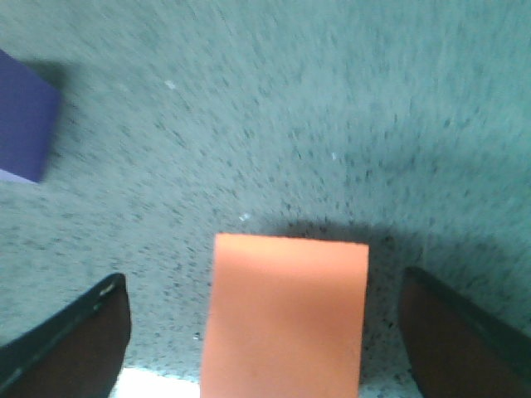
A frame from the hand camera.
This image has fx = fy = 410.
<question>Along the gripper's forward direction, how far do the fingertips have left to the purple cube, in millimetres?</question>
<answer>138</answer>
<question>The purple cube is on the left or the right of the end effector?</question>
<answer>left</answer>
